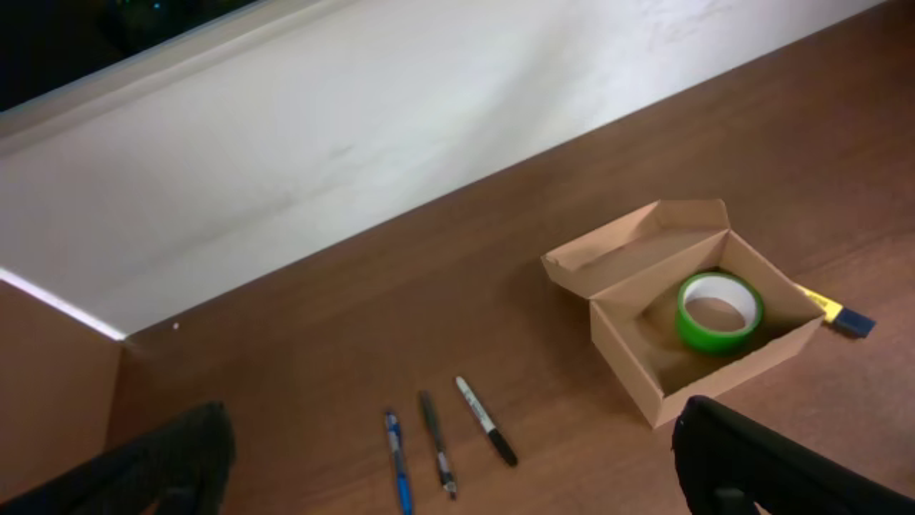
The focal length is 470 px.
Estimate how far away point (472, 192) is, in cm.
83.3
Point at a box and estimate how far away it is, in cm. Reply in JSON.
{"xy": [624, 266], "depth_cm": 58.2}
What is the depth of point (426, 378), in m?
0.641
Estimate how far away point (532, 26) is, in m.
0.676
